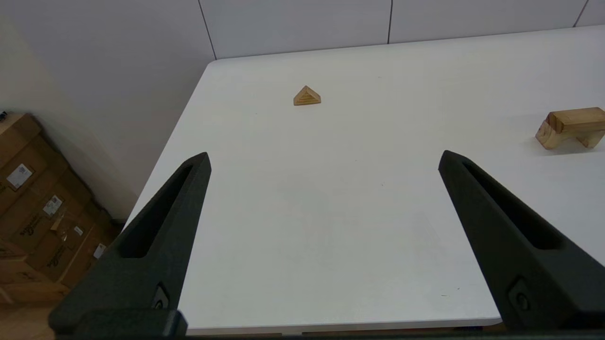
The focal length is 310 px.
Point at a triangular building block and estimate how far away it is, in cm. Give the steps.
Pixel: (306, 97)
Edge pixels: (295, 96), (318, 94)
Size in pixels = √((318 - 295)² + (96 - 94)²) = 23 px
Actual size ≈ 4.0 cm
Depth = focal length × actual size / size in pixels = 310 × 4.0 / 23 = 53.9 cm
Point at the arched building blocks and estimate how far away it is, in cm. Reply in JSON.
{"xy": [553, 137], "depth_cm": 38.7}
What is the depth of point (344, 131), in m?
0.469
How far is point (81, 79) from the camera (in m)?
0.743
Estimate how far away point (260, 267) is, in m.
0.319
